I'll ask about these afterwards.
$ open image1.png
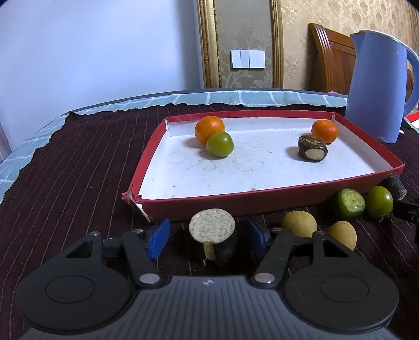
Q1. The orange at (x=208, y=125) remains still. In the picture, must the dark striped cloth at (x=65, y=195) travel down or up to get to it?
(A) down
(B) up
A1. (B)

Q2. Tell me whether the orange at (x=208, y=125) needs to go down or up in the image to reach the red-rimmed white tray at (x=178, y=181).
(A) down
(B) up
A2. (A)

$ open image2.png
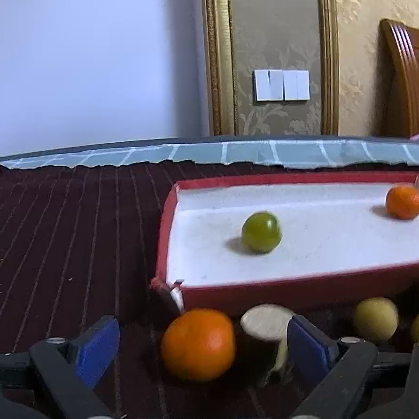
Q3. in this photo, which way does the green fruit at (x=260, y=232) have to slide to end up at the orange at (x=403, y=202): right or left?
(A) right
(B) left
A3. (A)

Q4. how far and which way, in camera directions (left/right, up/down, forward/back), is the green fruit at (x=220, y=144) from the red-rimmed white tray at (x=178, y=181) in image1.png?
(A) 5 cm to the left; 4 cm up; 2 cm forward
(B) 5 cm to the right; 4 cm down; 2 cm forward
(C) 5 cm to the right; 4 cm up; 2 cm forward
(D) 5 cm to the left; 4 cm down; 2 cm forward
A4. (C)

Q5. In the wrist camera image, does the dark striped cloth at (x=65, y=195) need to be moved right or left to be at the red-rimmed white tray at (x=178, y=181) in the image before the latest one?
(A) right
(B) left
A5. (A)

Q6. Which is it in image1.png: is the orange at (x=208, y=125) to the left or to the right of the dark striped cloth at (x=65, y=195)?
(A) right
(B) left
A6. (A)

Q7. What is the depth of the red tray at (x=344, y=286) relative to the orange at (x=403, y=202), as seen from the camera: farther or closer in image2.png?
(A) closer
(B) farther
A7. (A)

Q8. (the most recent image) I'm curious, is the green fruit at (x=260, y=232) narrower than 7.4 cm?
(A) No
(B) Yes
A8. (B)

